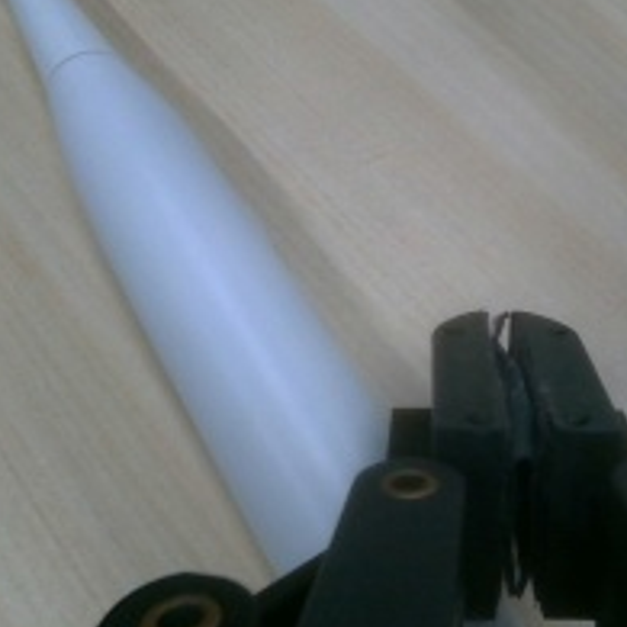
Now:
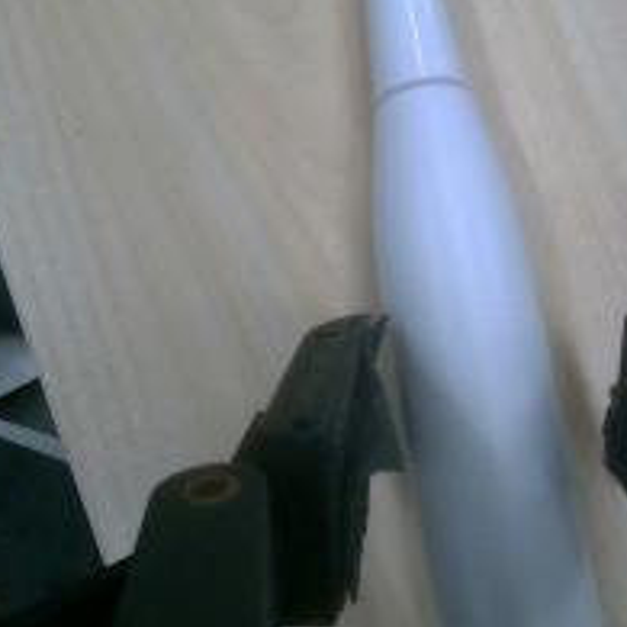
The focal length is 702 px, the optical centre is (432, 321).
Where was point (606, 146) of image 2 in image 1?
[16, 214]
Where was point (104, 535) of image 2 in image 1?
out of view
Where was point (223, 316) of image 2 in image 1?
out of view
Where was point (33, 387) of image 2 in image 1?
out of view
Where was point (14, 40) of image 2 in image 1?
out of view
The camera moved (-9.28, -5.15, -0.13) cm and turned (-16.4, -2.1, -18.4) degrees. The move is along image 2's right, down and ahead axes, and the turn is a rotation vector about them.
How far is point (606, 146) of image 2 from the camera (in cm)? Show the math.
In image 1: (16, 214)
Lens distortion: small
Without the rotation = (16, 214) rotated by (16.4, 2.1, 18.4) degrees = (97, -140)
Shift in x = 97 − 606 = -509 px
Pixels from centre = 97 − 432 = -335 px
Depth = (focal length × move right − pixels from centre × move ahead) ÷ shift = (702 × (-9.28) − (-335) × (-0.13)) ÷ (-509) = (-6514.56 − 43.55) ÷ (-509) = -6558.11 ÷ (-509) = 12.9 cm
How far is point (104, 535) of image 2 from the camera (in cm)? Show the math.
In image 1: out of view, so can't triangulate
Estimated depth ≈ 11.9 cm
